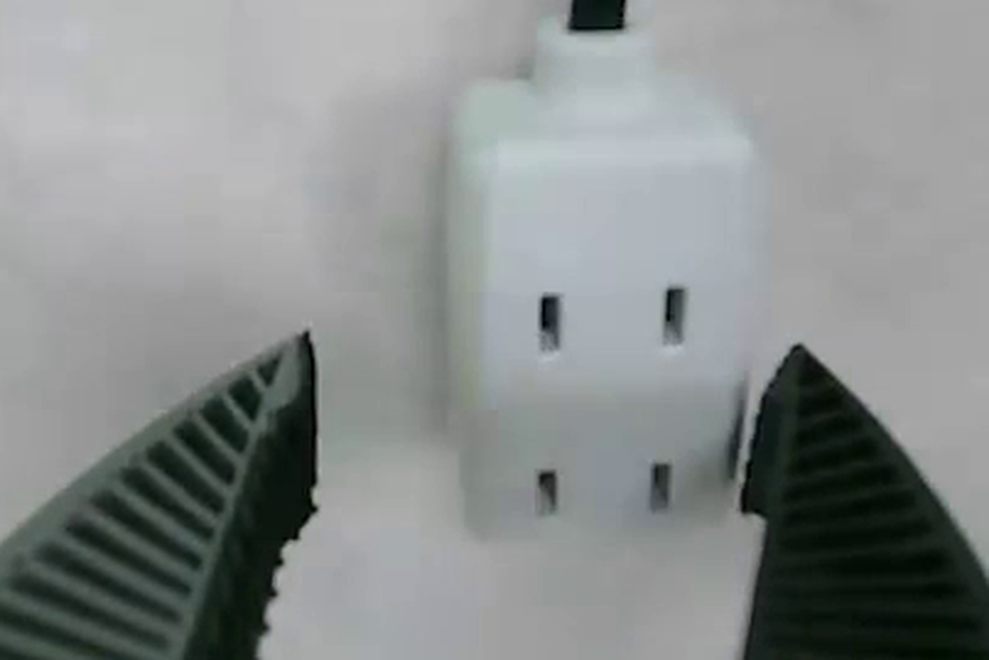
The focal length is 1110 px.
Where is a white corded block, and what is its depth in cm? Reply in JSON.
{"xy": [607, 204], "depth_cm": 10.7}
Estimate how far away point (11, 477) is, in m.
0.14
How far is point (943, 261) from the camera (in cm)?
12.8
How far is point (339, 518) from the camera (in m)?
0.14
